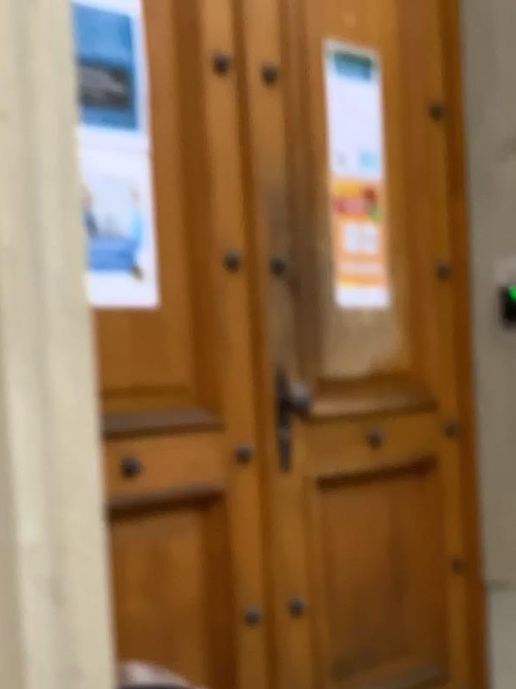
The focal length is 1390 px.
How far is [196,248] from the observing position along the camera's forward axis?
288 centimetres

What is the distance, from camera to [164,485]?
9.06 feet

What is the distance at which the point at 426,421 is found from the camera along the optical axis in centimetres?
357

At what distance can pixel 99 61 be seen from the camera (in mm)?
2710

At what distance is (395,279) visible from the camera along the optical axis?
350cm

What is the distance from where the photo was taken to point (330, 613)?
317 cm

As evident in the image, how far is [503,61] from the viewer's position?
141 inches

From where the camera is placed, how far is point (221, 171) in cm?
295

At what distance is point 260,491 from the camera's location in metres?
2.99

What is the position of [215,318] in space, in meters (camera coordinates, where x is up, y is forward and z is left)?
(0.05, 2.91, 0.09)
